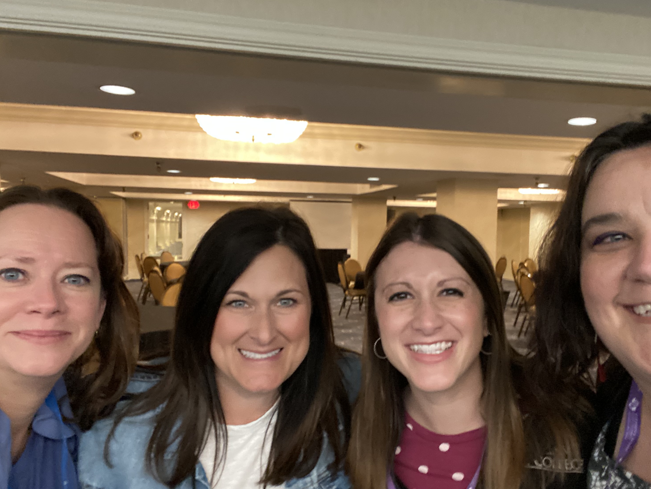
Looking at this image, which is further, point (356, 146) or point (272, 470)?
point (356, 146)

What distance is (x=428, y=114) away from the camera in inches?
147

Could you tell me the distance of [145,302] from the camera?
1004 centimetres

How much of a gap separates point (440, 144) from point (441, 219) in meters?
5.23

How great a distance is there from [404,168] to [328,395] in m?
5.12

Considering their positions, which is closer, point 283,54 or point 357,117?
point 283,54

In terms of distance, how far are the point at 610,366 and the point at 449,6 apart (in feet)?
5.79

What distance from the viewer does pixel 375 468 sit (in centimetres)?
128

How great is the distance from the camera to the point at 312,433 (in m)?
1.40

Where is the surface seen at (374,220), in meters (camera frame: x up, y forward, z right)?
(0.60, 12.51, 1.28)

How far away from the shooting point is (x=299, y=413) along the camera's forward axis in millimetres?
1415

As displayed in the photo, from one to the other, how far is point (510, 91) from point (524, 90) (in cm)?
7

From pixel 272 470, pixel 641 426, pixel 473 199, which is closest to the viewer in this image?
pixel 641 426

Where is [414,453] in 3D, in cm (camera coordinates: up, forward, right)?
(-57, 130, 25)

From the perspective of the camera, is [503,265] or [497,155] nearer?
[497,155]

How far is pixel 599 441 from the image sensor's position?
3.73ft

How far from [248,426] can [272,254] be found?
48 cm

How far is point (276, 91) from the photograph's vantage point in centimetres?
316

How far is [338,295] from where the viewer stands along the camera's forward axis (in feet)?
42.0

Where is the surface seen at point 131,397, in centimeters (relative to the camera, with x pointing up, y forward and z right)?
(-45, 146, -56)

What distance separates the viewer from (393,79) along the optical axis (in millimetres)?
2468

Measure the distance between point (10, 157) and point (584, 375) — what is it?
6583mm

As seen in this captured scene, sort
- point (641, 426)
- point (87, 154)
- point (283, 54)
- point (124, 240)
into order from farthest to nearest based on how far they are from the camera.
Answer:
point (124, 240) > point (87, 154) > point (283, 54) > point (641, 426)
